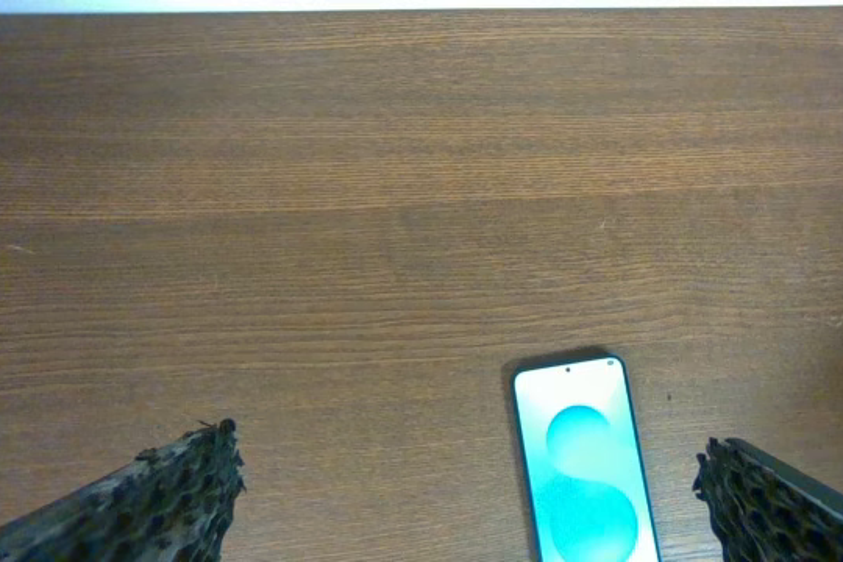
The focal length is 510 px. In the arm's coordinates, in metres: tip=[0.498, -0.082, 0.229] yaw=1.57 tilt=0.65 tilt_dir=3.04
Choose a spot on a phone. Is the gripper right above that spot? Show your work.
Phone: at (586, 465)
Spot straight below the gripper: (448, 404)
Gap right in the image ≈ 0.088 m
Gap up in the image ≈ -0.037 m
Image right, in the arm's axes = (cos(yaw), sin(yaw)) = (cos(1.57), sin(1.57)) = (0.001, 1.000)
Image up, in the arm's axes = (-sin(yaw), cos(yaw)) = (-1.000, 0.001)
Move = gap right · image right + gap up · image up = 0.088 · (0.001, 1.000) + (-0.037) · (-1.000, 0.001) = (0.037, 0.088) m
Target = tip + move = (0.498, -0.082) + (0.037, 0.088) = (0.535, 0.006) m
Distance to move = √(0.037² + 0.088²) = 0.095 m
Lined up (within 0.02 m)? 0.095 ≥ 0.02, so no
